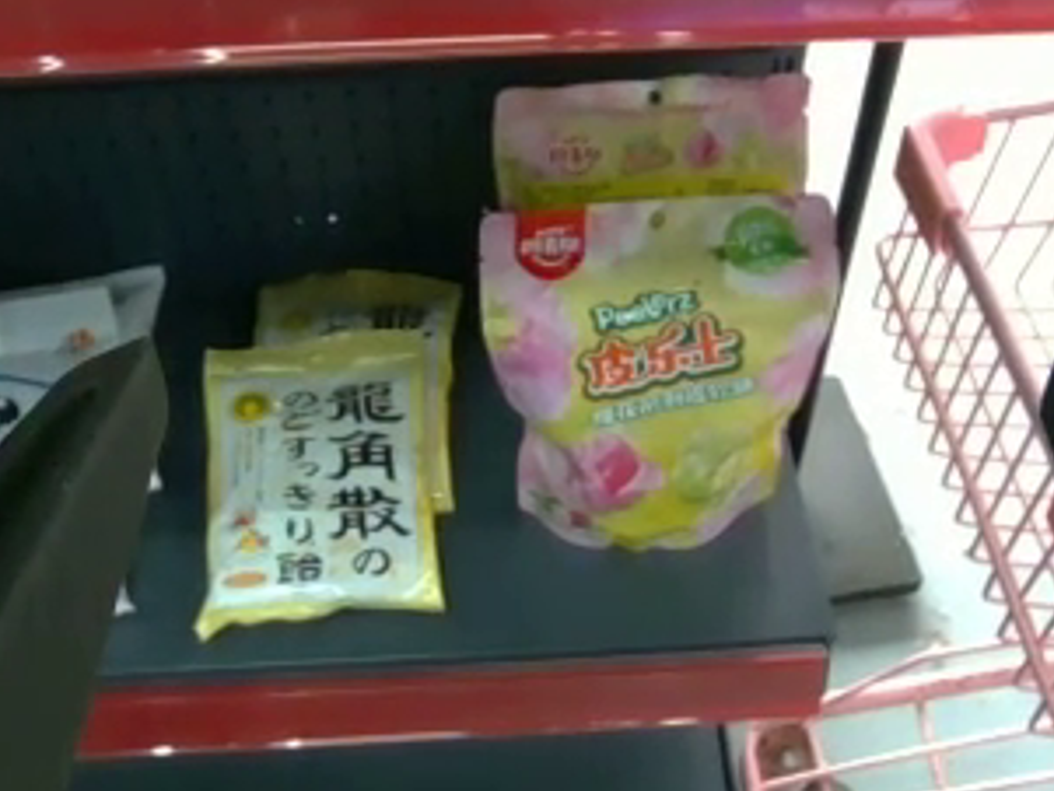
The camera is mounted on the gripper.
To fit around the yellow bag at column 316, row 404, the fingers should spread twelve centimetres.
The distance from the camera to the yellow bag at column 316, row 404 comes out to sixty-seven centimetres.
